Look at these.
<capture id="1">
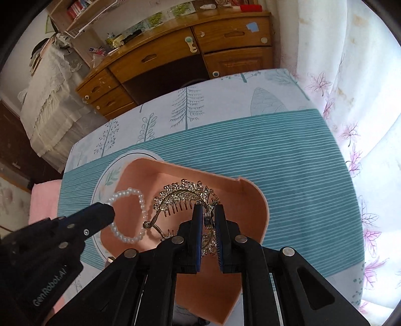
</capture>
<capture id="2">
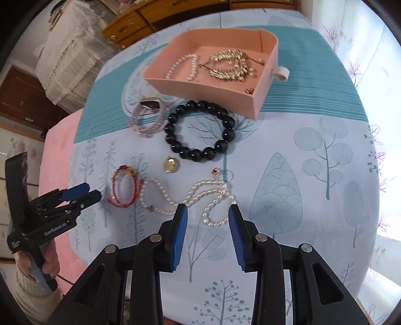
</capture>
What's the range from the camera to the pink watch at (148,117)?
277 millimetres
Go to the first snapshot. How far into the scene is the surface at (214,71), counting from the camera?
789 millimetres
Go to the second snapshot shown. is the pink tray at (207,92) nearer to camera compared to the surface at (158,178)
yes
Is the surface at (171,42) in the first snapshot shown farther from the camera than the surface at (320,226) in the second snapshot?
yes
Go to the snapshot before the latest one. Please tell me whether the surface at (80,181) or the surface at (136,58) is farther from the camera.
the surface at (136,58)
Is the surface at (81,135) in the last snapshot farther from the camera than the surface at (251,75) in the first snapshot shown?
yes
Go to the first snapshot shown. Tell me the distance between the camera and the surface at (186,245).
79 millimetres
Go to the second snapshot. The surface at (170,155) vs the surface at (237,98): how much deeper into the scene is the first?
76 millimetres
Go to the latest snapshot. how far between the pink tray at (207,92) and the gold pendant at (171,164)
124 millimetres
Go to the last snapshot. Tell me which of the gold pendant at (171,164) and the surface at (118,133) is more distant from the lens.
the surface at (118,133)
